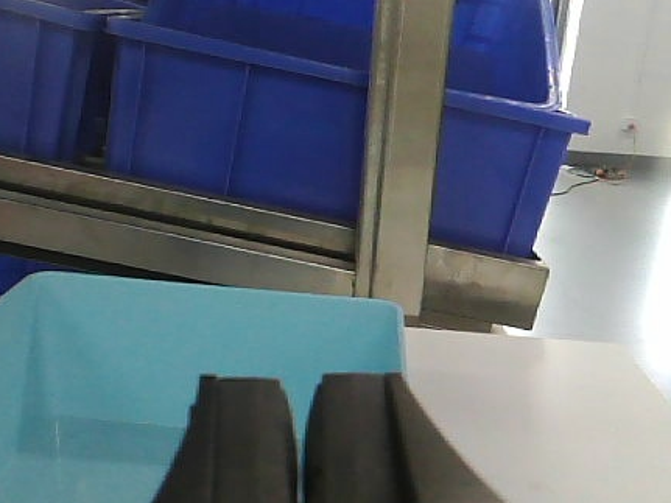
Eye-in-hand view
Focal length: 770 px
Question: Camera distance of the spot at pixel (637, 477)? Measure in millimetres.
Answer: Depth: 525 mm.

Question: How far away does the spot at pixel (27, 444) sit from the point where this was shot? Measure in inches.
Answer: 19.0 in or so.

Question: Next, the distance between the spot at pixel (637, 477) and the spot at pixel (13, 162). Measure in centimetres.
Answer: Roughly 60.0 cm.

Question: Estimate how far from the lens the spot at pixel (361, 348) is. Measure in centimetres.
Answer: 50.7 cm or so.

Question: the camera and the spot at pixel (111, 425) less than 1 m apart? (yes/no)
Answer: yes

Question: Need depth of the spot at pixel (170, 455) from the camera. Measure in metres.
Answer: The spot at pixel (170, 455) sits about 0.497 m away.

